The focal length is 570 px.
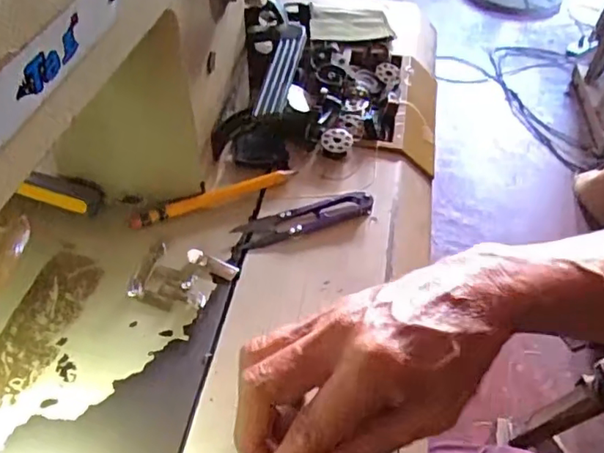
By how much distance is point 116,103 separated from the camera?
0.342 m

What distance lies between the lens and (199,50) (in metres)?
0.355

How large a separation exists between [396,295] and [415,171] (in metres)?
0.203

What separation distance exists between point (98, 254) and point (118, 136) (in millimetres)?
77

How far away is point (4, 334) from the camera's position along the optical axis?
325 millimetres

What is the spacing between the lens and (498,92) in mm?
1941

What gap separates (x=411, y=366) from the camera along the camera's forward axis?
0.239 metres

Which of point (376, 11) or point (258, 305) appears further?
point (376, 11)

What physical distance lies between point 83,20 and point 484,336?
0.213 m

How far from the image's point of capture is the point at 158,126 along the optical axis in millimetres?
358

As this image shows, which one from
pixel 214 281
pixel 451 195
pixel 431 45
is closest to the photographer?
pixel 214 281

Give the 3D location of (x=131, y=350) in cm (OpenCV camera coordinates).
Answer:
(-9.7, 7.0, 32.2)

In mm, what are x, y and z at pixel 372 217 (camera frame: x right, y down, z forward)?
(50, -7, 403)

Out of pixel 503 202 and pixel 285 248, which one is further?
pixel 503 202

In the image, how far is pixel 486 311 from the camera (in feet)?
0.868

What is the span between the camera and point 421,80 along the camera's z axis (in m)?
0.531

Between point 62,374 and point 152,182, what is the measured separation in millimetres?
140

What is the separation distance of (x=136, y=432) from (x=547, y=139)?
180.5cm

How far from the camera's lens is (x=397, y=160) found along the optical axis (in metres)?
0.449

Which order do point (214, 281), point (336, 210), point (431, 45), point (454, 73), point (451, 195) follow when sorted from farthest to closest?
point (454, 73) → point (451, 195) → point (431, 45) → point (336, 210) → point (214, 281)

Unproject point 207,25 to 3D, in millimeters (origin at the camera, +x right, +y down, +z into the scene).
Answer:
(-61, -130, 366)

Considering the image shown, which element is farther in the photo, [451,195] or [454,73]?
[454,73]

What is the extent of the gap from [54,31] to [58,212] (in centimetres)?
21.0
